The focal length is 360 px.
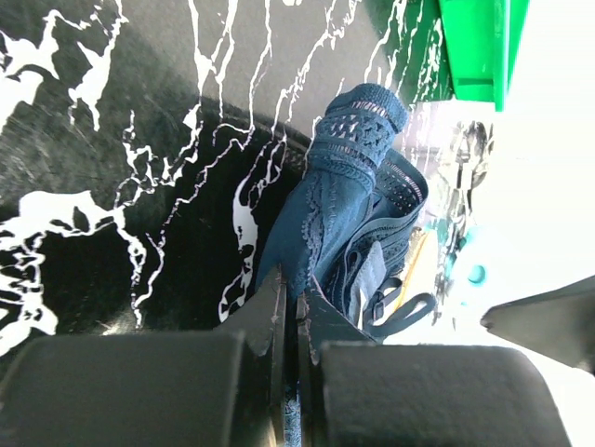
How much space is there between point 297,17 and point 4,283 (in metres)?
0.162

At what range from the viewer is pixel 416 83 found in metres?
0.340

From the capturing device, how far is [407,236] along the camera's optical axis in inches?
8.09

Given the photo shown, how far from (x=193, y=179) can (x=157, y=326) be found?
0.058 m

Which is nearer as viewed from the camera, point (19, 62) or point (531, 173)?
point (19, 62)

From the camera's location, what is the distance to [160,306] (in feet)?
0.451

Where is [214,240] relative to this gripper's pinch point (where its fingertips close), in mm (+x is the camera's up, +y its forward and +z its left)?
(13, 6, 34)

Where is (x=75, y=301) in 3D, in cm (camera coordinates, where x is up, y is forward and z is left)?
(-2.3, 11.0, 6.8)

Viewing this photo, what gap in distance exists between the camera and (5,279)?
94mm

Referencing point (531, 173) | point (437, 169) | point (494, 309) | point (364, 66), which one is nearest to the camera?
point (494, 309)

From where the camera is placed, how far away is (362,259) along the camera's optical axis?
18.1 cm

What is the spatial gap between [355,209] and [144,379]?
10.8 centimetres

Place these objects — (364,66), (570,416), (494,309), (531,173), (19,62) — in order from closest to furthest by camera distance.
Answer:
1. (19,62)
2. (494,309)
3. (364,66)
4. (570,416)
5. (531,173)

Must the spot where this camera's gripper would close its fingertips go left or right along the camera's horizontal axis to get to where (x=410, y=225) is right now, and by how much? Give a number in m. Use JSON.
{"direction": "right", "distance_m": 0.064}

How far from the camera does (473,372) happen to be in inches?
1.28

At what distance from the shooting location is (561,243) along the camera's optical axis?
843mm

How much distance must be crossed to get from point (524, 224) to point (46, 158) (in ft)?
3.320

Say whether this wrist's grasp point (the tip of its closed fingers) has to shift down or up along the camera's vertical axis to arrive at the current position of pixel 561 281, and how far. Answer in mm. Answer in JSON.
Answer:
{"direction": "down", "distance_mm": 106}

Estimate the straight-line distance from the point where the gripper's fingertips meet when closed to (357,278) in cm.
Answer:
4.2

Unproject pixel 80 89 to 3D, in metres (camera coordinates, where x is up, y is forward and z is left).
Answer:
(0.039, 0.101, 0.062)

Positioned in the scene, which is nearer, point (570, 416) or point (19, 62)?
point (19, 62)

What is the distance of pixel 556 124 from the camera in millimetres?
796

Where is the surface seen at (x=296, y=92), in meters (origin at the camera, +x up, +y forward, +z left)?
(0.069, 0.185, 0.001)

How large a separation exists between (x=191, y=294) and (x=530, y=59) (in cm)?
77.2

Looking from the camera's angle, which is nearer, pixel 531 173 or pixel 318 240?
pixel 318 240

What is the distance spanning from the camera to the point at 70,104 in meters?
0.099

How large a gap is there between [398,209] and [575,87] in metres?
0.722
